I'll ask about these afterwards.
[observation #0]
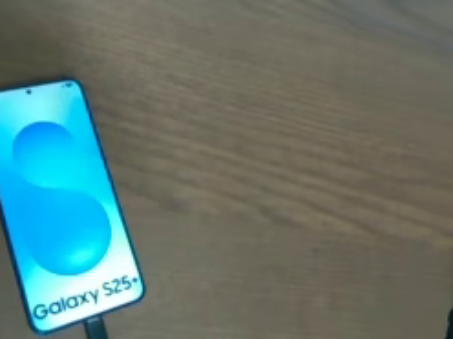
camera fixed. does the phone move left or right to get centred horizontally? Right.
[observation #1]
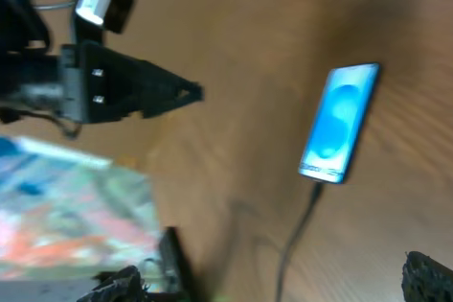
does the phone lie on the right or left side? Right.
